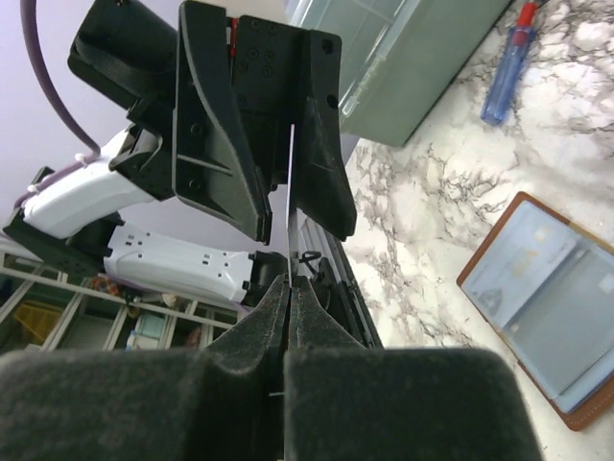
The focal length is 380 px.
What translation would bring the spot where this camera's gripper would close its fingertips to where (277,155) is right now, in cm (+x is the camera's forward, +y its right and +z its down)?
(8.4, -1.4, -6.8)

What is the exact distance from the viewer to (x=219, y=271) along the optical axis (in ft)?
1.76

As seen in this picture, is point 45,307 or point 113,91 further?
point 45,307

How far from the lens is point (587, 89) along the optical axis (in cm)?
30.2

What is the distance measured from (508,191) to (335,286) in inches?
12.51

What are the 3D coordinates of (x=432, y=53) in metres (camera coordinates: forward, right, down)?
(0.449, 0.147, -0.216)

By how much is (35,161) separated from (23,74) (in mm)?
161

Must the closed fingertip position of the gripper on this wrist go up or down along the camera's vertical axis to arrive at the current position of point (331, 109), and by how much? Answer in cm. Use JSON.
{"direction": "up", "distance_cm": 8.8}

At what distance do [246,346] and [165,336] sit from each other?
2.94 metres

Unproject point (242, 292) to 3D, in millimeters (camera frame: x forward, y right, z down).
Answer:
(537, -97, 84)

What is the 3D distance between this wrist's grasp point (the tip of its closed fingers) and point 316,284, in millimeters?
494

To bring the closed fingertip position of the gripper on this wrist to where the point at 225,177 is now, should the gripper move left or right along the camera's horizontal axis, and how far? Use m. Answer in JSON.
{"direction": "left", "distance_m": 0.035}

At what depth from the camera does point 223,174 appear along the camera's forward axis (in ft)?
0.61

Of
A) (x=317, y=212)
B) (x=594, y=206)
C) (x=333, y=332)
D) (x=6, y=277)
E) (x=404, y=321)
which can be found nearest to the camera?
(x=333, y=332)

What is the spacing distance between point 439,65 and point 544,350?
0.35 m

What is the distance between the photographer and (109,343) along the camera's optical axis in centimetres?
253.2

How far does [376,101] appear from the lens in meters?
0.49

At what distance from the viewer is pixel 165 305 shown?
9.009ft

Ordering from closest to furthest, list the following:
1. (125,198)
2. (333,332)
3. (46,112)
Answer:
(333,332)
(125,198)
(46,112)

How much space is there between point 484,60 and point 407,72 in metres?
0.09

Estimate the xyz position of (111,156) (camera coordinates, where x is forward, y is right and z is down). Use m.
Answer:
(0.351, -0.187, -0.073)

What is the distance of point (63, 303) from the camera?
2.64m

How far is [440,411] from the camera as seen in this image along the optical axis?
0.03 m

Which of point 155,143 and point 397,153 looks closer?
point 155,143

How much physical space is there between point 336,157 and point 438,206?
0.28 meters

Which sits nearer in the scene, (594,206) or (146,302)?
(594,206)

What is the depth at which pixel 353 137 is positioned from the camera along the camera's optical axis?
2.531 ft
